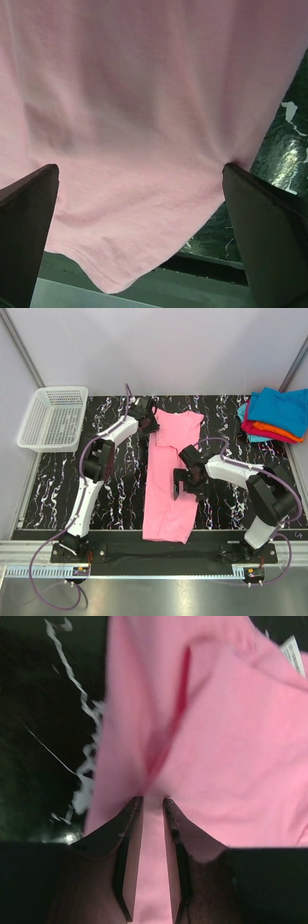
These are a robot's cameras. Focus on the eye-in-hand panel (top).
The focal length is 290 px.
**Ignoring left-right and up-down, how far ahead of the fingers along the gripper's pointing direction is the pink cloth seen at <126, 64>?
(A) 1.7 centimeters
(B) 3.4 centimeters**
A

**How far should you strafe to line up with the pink cloth seen at <126, 64> (centimeters)?**
left: 0.5 centimeters

